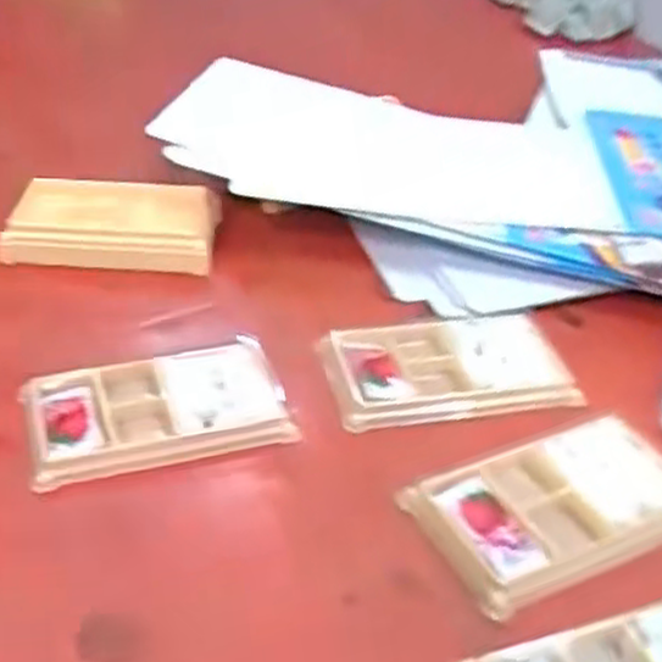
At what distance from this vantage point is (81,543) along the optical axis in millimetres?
431

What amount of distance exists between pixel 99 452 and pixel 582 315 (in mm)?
322

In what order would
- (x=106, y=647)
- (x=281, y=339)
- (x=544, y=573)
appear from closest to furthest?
(x=106, y=647), (x=544, y=573), (x=281, y=339)

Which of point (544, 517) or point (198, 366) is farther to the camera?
point (198, 366)

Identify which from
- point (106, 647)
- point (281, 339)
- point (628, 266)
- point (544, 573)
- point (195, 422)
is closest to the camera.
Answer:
point (106, 647)

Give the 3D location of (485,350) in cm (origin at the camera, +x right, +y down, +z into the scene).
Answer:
(9.4, 1.2, 56.0)

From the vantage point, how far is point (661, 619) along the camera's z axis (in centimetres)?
40.2

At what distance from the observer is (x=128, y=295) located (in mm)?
589

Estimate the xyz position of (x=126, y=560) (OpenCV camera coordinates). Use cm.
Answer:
(-9.4, 10.6, 42.0)

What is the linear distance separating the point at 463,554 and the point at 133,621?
0.152 metres

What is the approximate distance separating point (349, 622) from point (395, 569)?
35mm

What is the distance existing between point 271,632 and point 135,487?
0.348 ft

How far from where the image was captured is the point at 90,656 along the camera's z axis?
0.377 m

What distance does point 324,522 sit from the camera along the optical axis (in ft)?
1.479

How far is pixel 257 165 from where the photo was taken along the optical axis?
2.735 ft

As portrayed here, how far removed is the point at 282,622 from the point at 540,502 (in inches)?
5.50

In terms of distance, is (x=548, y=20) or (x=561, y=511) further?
(x=548, y=20)

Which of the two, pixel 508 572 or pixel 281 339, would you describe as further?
pixel 281 339

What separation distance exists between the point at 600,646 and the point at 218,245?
0.381m

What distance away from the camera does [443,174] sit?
82.0 centimetres

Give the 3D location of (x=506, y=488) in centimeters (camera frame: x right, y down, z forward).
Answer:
(8.7, 7.8, 45.8)

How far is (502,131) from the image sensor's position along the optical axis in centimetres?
78.0

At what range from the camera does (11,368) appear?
20.76 inches
